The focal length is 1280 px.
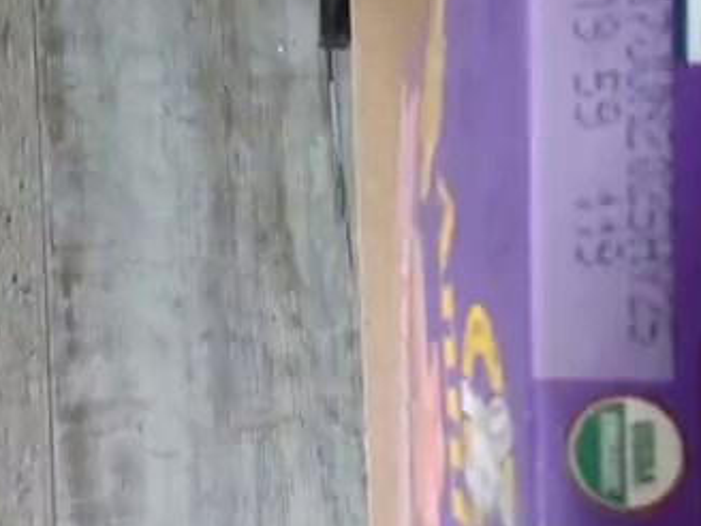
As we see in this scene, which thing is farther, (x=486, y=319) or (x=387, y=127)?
(x=387, y=127)

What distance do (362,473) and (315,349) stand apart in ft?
0.130

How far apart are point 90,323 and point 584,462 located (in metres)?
0.286

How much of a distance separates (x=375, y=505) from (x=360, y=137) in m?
0.090

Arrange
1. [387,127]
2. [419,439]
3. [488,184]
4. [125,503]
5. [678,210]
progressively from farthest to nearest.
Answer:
[125,503]
[387,127]
[419,439]
[488,184]
[678,210]

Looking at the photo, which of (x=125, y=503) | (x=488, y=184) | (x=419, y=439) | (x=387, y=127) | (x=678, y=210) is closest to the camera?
(x=678, y=210)

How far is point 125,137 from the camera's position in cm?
38.5

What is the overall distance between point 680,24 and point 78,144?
293 mm

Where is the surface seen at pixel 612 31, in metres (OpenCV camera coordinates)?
(0.023, -0.021, 0.114)

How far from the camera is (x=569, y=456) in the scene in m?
0.114

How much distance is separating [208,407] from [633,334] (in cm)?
28.2

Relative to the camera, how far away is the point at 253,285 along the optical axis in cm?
38.7

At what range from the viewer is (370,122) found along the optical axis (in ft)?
1.035

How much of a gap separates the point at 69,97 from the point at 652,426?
11.79 inches

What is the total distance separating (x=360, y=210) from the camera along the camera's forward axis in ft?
1.042

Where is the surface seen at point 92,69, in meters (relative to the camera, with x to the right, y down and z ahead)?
(-0.077, -0.058, 0.385)

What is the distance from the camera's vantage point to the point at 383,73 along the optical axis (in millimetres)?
314

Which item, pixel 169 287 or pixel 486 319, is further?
pixel 169 287

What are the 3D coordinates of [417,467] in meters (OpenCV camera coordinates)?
(0.011, 0.034, 0.219)

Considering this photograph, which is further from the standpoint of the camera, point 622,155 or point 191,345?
point 191,345

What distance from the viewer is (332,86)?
15.34 inches

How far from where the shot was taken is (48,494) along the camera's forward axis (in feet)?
1.250

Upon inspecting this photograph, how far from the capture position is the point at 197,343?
385mm
